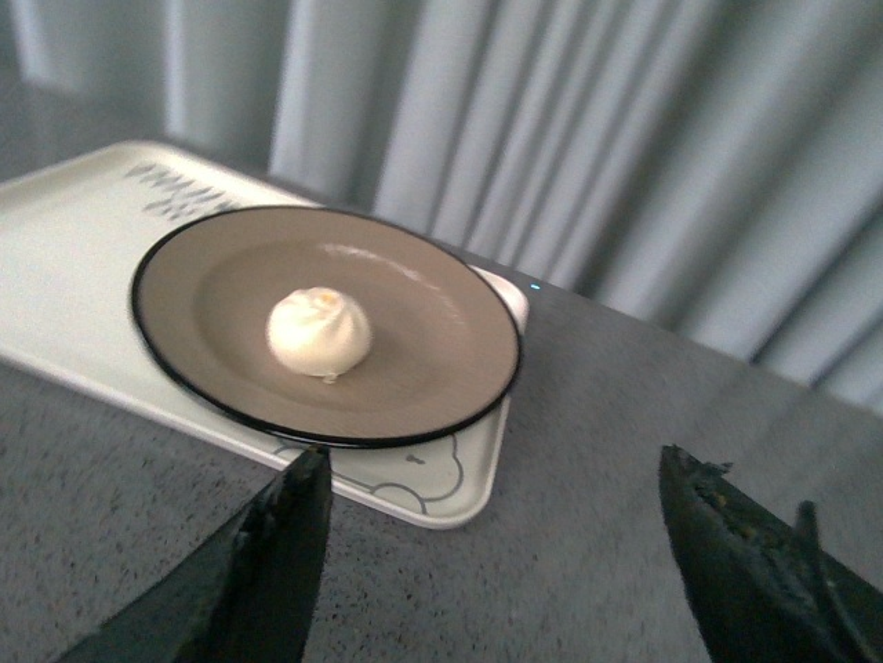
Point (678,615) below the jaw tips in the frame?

Yes.

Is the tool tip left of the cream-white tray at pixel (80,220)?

No

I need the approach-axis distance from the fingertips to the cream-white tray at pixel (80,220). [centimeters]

The cream-white tray at pixel (80,220): 31.5 centimeters.

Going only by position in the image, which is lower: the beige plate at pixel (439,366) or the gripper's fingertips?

In the image, the gripper's fingertips appear lower than the beige plate at pixel (439,366).

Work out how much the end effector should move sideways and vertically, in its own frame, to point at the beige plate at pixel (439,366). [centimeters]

Move 1.0 centimeters left and 12.4 centimeters down.

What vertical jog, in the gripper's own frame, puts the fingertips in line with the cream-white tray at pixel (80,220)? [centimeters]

It's 5.6 centimeters down in the gripper's frame.

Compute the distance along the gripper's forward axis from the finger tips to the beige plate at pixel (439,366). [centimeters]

Estimated 22.2 centimeters.

